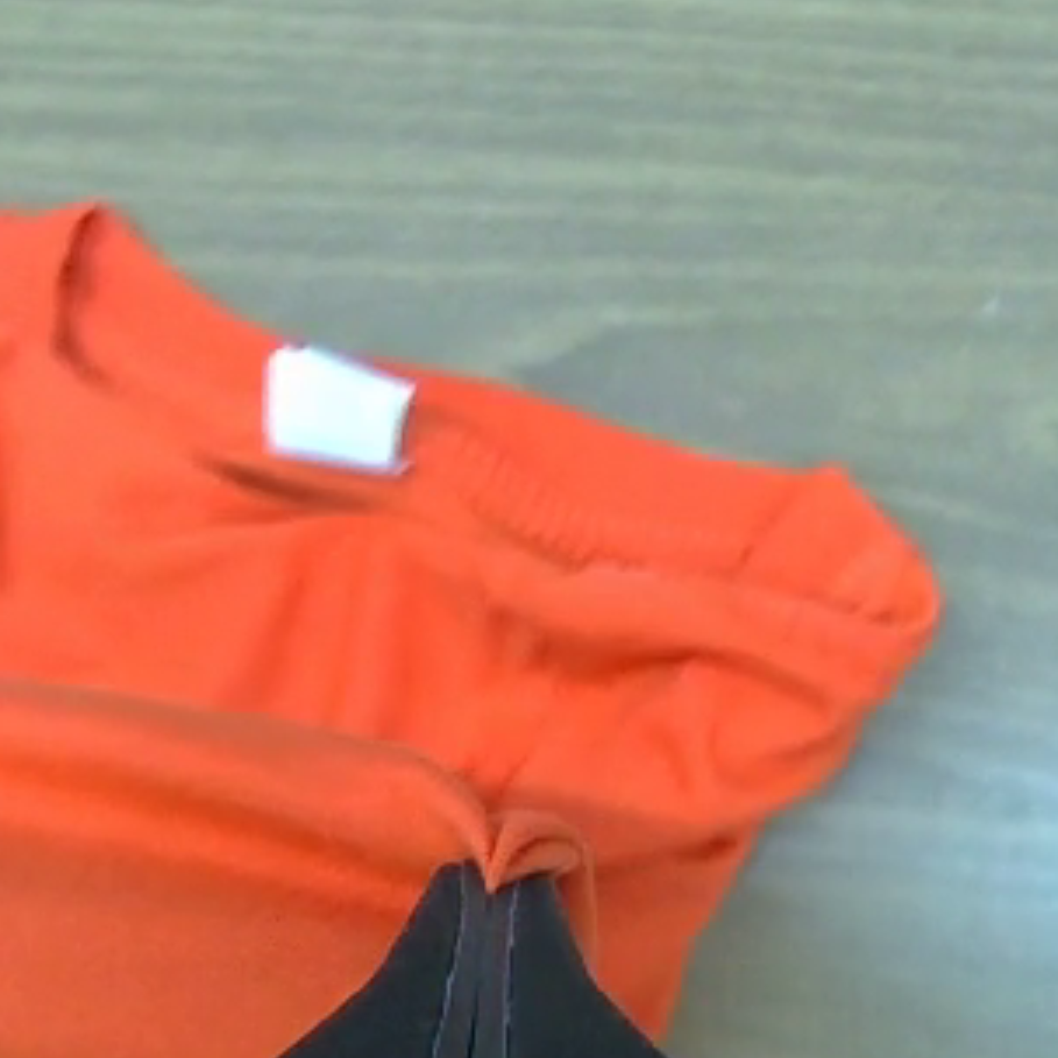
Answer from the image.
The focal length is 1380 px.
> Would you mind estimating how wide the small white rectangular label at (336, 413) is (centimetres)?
approx. 2.8 cm
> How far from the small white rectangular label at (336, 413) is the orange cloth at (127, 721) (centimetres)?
approx. 11.0 cm
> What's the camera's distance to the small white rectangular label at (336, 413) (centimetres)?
approx. 27.1 cm
